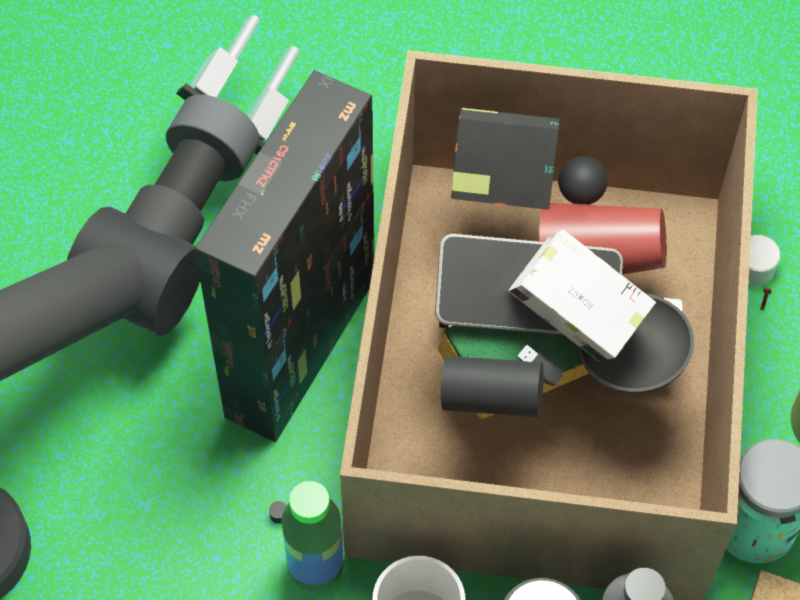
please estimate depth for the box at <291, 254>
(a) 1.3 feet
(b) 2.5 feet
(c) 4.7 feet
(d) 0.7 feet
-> c
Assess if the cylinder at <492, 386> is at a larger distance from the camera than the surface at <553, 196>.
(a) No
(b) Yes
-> a
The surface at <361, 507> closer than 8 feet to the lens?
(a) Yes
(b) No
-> a
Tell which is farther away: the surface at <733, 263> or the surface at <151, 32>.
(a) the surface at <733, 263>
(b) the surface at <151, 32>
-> b
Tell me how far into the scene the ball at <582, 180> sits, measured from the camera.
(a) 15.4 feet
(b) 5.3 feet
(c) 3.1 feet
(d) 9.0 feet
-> b
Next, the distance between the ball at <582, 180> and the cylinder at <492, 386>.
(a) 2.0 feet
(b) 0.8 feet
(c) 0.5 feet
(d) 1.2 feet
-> b
